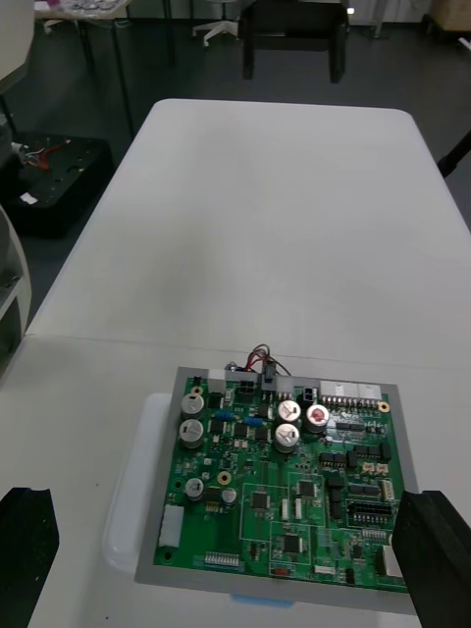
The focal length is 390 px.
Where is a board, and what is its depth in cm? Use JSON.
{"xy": [338, 502], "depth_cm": 26.7}
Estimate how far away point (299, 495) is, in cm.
27.4
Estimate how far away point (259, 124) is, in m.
1.006
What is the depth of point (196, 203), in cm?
76.3
